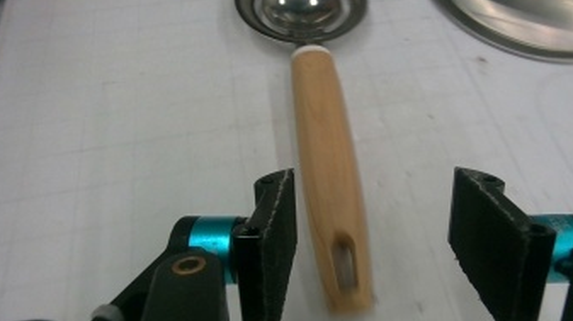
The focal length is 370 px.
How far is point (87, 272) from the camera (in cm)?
14.4
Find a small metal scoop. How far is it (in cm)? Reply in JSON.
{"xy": [303, 12], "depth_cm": 21.2}
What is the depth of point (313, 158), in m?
0.152
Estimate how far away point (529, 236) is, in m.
0.066
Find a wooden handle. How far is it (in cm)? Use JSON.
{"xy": [330, 174], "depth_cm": 14.8}
